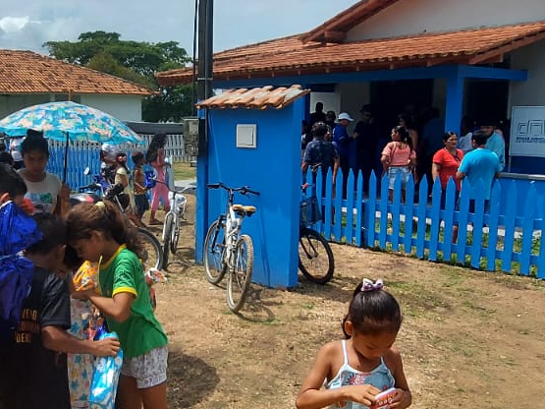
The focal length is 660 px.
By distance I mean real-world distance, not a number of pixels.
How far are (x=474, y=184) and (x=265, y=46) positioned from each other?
32.6 ft

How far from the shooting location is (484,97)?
12.2m

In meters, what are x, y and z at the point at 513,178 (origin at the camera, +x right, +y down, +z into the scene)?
(3.33, -0.36, 9.84)

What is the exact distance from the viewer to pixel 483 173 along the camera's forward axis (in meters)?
8.25

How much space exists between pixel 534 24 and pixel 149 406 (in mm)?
10429

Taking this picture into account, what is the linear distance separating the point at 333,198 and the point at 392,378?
6.50m

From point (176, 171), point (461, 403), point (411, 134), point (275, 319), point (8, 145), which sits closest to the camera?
point (461, 403)

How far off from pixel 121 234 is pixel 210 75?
484 centimetres

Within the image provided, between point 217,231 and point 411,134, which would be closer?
point 217,231

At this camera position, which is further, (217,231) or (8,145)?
(8,145)

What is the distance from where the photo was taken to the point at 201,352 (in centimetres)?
481

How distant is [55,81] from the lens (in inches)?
1128

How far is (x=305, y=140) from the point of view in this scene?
12.2 m

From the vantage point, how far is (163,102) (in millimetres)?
47848

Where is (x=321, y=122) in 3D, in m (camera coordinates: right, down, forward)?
(0.76, -1.36, 11.16)

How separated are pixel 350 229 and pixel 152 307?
5.97m

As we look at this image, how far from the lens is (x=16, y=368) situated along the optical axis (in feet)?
7.50

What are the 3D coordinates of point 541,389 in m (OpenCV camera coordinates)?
(1.68, 1.18, 4.44)

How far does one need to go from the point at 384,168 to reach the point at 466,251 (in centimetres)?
197

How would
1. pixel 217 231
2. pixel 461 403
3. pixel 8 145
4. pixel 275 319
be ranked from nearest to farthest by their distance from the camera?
pixel 461 403 < pixel 275 319 < pixel 217 231 < pixel 8 145

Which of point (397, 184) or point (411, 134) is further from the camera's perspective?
point (411, 134)

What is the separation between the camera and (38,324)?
225cm

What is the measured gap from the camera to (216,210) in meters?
7.27
